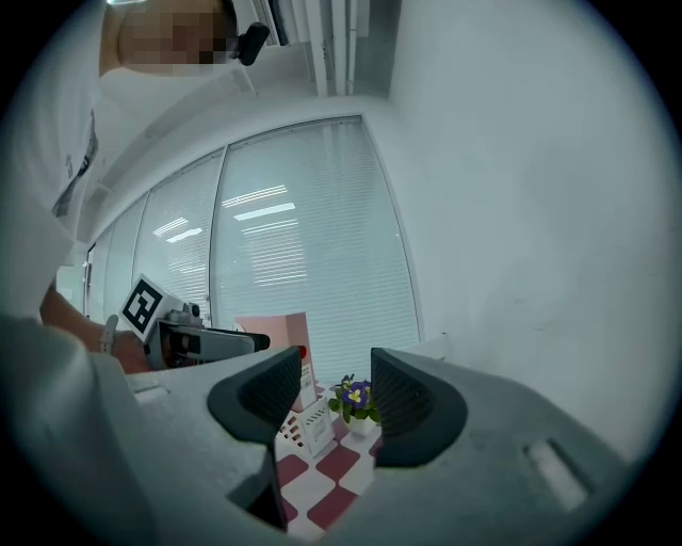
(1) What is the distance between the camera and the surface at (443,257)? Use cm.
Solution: 71.9
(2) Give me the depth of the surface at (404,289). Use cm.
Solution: 73.9
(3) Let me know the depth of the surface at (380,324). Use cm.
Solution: 71.6
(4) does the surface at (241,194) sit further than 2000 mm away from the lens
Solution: no
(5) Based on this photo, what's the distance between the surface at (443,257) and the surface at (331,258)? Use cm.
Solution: 55.9
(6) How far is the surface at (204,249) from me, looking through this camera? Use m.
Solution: 0.800
